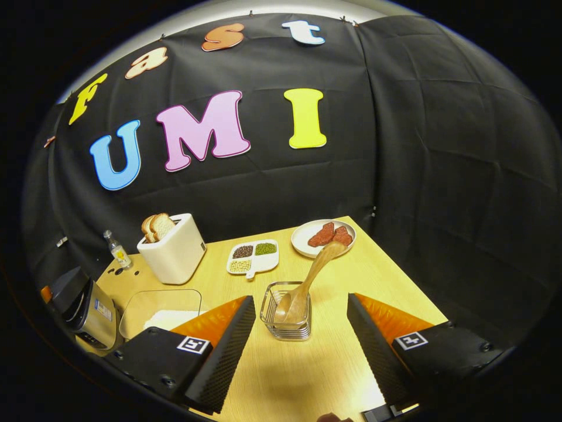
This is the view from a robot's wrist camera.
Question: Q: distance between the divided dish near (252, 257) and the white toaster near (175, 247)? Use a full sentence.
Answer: The direct distance between the divided dish near (252, 257) and the white toaster near (175, 247) works out to 0.245 meters.

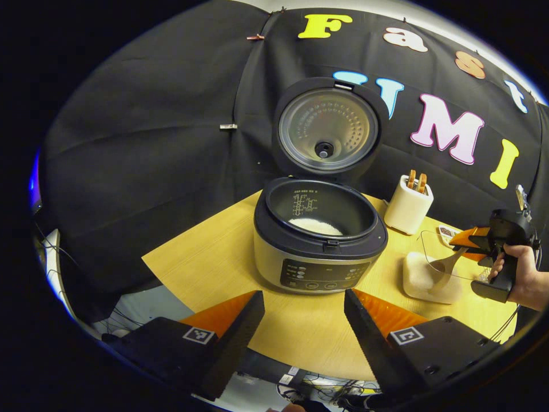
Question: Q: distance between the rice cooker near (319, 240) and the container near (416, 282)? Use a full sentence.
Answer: The direct distance between the rice cooker near (319, 240) and the container near (416, 282) works out to 0.283 meters.

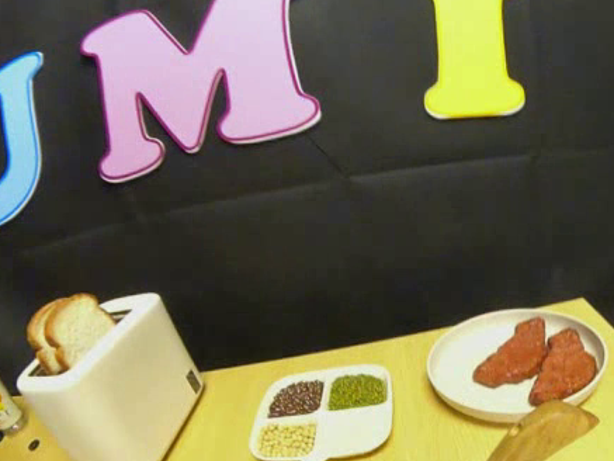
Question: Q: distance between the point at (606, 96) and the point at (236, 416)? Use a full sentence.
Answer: The direct distance between the point at (606, 96) and the point at (236, 416) works out to 0.845 meters.

